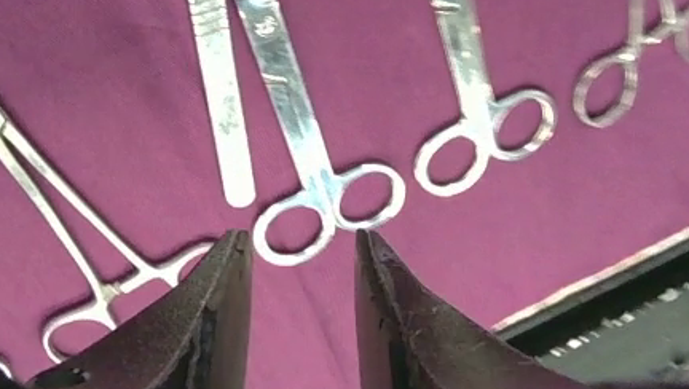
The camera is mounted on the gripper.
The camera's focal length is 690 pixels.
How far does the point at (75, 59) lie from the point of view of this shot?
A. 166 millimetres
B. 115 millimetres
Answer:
A.
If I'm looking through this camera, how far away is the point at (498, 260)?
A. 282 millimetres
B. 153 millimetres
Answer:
A.
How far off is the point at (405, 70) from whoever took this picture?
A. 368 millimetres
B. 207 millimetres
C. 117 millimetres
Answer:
B.
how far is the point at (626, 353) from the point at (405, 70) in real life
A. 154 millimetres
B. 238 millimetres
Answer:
B.
